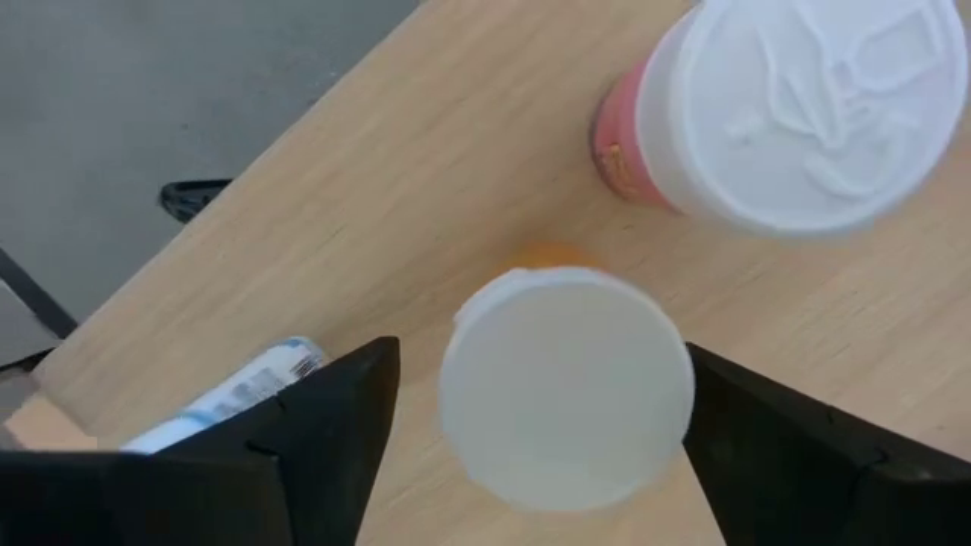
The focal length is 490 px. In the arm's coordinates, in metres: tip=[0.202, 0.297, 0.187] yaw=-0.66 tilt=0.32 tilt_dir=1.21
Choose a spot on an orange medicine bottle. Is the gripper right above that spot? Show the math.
Orange medicine bottle: pixel (562, 387)
Spot straight below the gripper: (534, 363)
Error right in the image ~ 0.005 m
Error up in the image ~ 0.001 m
Image right, in the arm's axes = (cos(yaw), sin(yaw)) = (cos(-0.66), sin(-0.66)) = (0.790, -0.613)
Image up, in the arm's axes = (-sin(yaw), cos(yaw)) = (0.613, 0.790)
Move = error right * image right + error up * image up = 0.005 * (0.790, -0.613) + 0.001 * (0.613, 0.790) = (0.005, -0.002) m
Goal = tip + move = (0.202, 0.297) + (0.005, -0.002) = (0.207, 0.295) m
Distance to move = sqrt(0.005**2 + (-0.002)**2) = 0.005 m
Lined up (within 0.02 m)? 0.005 < 0.02, so yes
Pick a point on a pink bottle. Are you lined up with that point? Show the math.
Pink bottle: pixel (791, 105)
Spot straight below the gripper: (534, 363)
Error right in the image ~ 0.034 m
Error up in the image ~ 0.044 m
Image right, in the arm's axes = (cos(yaw), sin(yaw)) = (cos(-0.66), sin(-0.66)) = (0.790, -0.613)
Image up, in the arm's axes = (-sin(yaw), cos(yaw)) = (0.613, 0.790)
Move = error right * image right + error up * image up = 0.034 * (0.790, -0.613) + 0.044 * (0.613, 0.790) = (0.054, 0.014) m
Goal = tip + move = (0.202, 0.297) + (0.054, 0.014) = (0.256, 0.311) m
Distance to move = sqrt(0.054**2 + 0.014**2) = 0.056 m
Lined up (within 0.02 m)? 0.056 >= 0.02, so no
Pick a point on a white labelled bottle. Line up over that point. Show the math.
White labelled bottle: pixel (228, 396)
Spot straight below the gripper: (534, 363)
Error right in the image ~ -0.069 m
Error up in the image ~ -0.008 m
Image right, in the arm's axes = (cos(yaw), sin(yaw)) = (cos(-0.66), sin(-0.66)) = (0.790, -0.613)
Image up, in the arm's axes = (-sin(yaw), cos(yaw)) = (0.613, 0.790)
Move = error right * image right + error up * image up = -0.069 * (0.790, -0.613) + (-0.008) * (0.613, 0.790) = (-0.059, 0.036) m
Goal = tip + move = (0.202, 0.297) + (-0.059, 0.036) = (0.143, 0.333) m
Distance to move = sqrt((-0.059)**2 + 0.036**2) = 0.069 m
Lined up before moving (within 0.02 m)? 0.069 >= 0.02, so no
